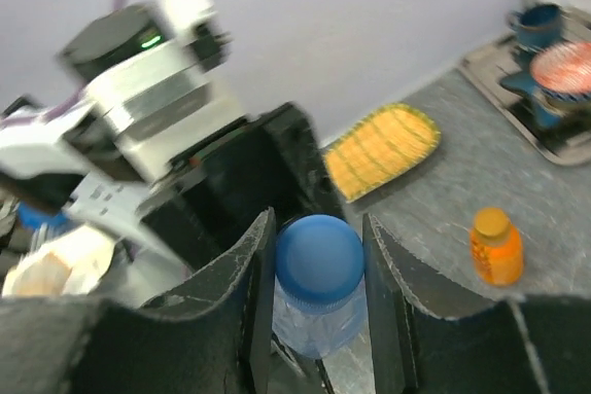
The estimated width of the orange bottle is 6 centimeters.
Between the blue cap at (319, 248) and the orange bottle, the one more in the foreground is the blue cap.
